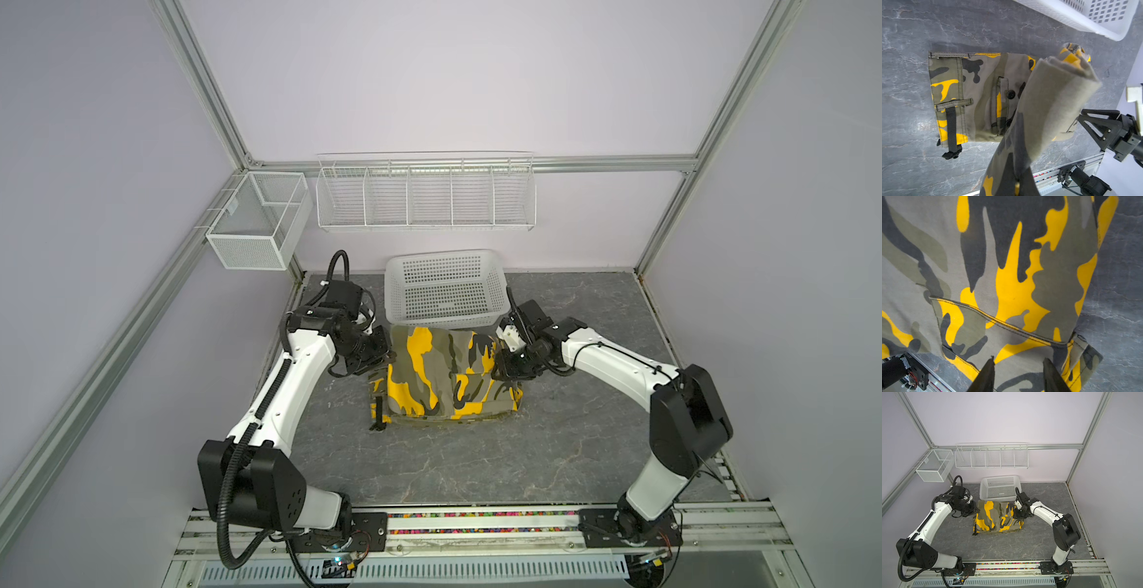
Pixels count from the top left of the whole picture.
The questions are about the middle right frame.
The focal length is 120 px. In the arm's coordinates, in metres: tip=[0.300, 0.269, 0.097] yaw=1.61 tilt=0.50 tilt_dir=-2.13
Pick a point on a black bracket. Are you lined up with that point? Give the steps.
Black bracket: at (918, 370)
Where the gripper would land: (1040, 323)
Error right in the image ≈ -0.346 m
Error up in the image ≈ -0.188 m
Image right, in the arm's axes = (cos(yaw), sin(yaw)) = (cos(1.61), sin(1.61)) = (-0.039, 0.999)
Image up, in the arm's axes = (-sin(yaw), cos(yaw)) = (-0.999, -0.039)
Move = error right · image right + error up · image up = -0.346 · (-0.039, 0.999) + (-0.188) · (-0.999, -0.039) = (0.201, -0.338) m
Target = tip + move = (0.300, 0.269) + (0.201, -0.338) = (0.501, -0.069) m
Length of the move = √(0.201² + (-0.338)²) = 0.393 m
Lined up (within 0.02 m)? 0.393 ≥ 0.02, so no
